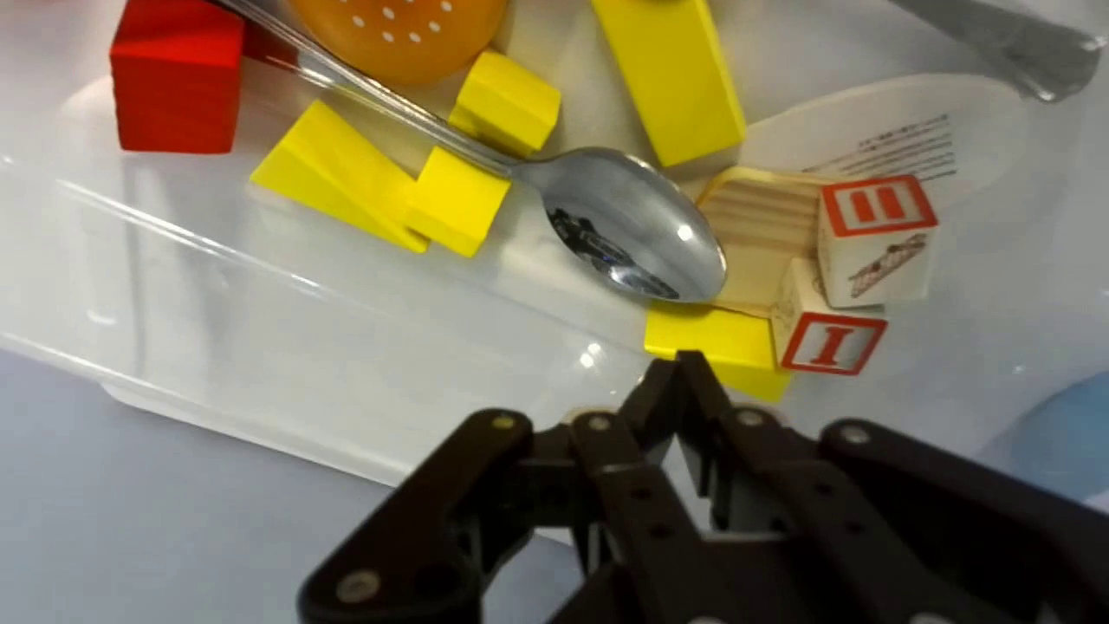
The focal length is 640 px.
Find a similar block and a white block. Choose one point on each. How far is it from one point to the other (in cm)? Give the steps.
Similar block: at (175, 53), depth ≈ 20.0 cm
White block: at (879, 226), depth ≈ 20.7 cm
Offset across the image ≈ 23.1 cm
Depth offset = 20.7 - 20.0 = 0.7 cm
Straight-line distance = sqrt(offset across the image^2 + depth offset^2) = sqrt(23.1^2 + 0.7^2) = 23.1 cm
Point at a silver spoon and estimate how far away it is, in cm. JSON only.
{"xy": [629, 224], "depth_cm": 23.1}
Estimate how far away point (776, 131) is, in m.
0.22
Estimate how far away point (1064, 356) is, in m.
0.27
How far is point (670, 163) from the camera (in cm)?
22.3
